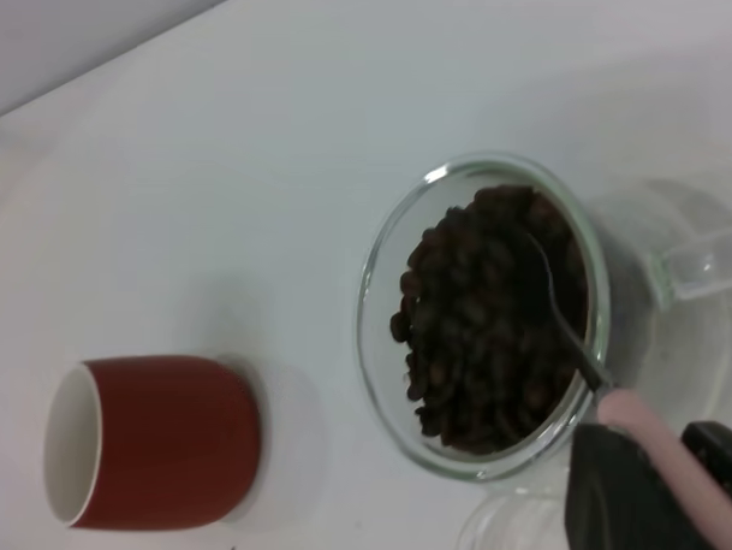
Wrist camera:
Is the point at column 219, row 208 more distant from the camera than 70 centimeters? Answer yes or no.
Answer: No
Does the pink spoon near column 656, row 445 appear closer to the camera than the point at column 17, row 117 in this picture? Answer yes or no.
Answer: Yes
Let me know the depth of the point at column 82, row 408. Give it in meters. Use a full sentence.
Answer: The estimated depth of the point at column 82, row 408 from the camera is 0.385 meters.
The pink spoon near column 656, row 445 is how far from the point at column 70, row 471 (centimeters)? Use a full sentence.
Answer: The direct distance between the point at column 70, row 471 and the pink spoon near column 656, row 445 works out to 34.1 centimeters.
